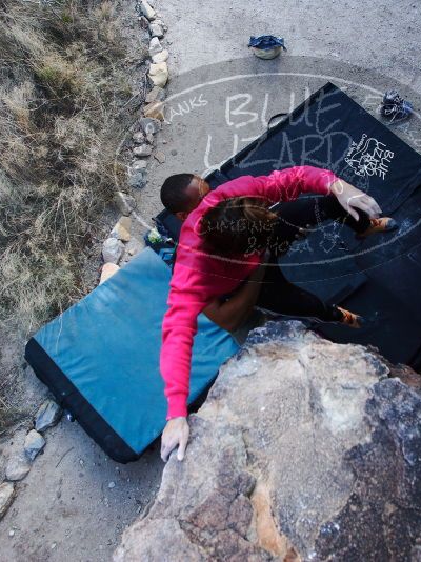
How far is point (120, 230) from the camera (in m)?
3.504
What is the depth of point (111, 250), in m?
3.438
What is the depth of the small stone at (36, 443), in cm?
295.9
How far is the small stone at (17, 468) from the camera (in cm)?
291.8
